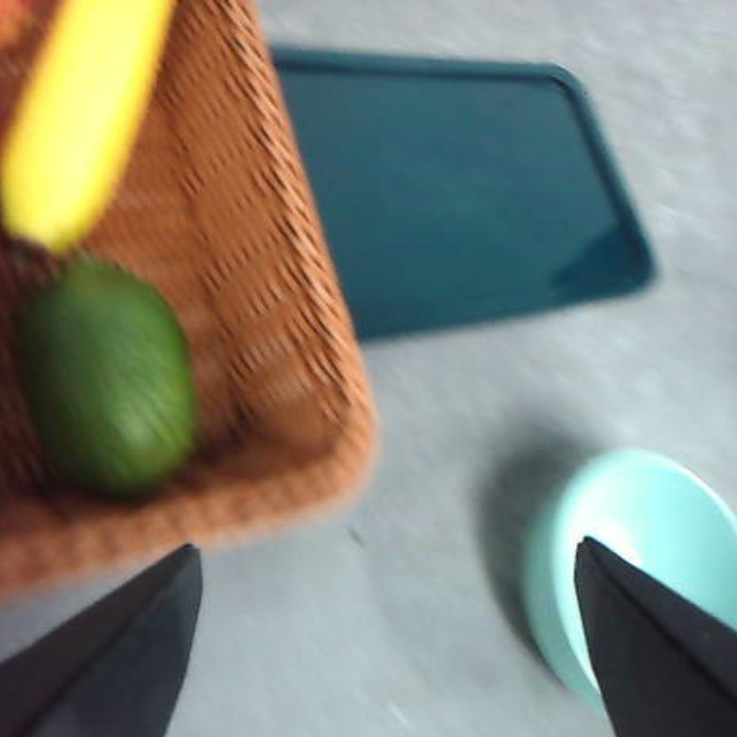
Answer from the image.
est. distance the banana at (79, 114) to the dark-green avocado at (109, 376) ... 10.8 cm
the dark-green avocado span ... 8.7 cm
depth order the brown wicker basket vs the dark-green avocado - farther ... the brown wicker basket
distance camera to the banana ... 27.2 cm
